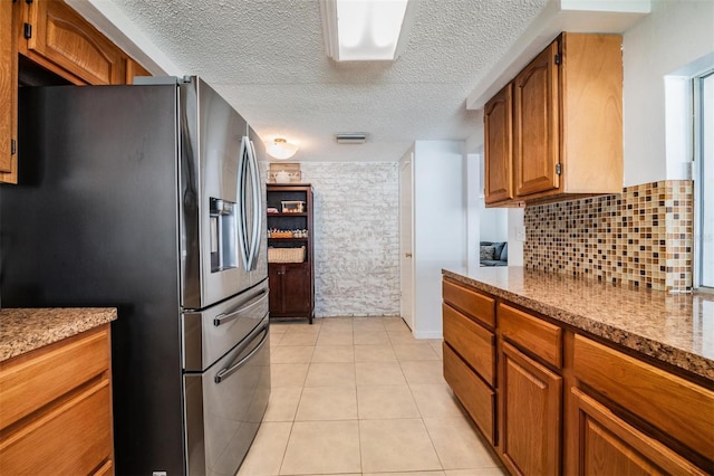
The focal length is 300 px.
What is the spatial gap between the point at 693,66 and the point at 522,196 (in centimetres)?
84

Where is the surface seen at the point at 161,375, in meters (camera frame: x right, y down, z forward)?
(-0.79, 0.56, 1.23)

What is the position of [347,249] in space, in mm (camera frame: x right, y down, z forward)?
(-140, 172, 4477)

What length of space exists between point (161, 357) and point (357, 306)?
3389 mm

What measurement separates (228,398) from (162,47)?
6.29 feet

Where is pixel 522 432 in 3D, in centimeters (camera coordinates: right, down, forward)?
(70, 82, 128)

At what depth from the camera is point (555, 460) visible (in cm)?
107

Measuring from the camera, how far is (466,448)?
1.71m

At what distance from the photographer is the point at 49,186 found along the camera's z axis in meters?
1.21

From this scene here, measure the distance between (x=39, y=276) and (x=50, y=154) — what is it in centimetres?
49

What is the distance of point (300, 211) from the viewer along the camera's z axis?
4184 mm

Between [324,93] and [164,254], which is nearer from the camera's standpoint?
[164,254]

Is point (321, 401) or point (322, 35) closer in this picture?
point (322, 35)

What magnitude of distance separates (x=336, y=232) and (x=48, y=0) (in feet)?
11.5

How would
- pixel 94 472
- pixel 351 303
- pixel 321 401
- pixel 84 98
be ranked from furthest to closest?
pixel 351 303 → pixel 321 401 → pixel 84 98 → pixel 94 472

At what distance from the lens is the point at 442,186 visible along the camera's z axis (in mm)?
3531

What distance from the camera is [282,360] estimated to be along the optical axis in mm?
2930

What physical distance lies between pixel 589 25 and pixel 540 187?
0.77 meters

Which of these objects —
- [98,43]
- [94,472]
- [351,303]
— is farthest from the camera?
[351,303]

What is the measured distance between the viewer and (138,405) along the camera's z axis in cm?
122

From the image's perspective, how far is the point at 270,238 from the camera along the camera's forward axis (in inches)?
165

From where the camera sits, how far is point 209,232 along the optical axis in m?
1.31
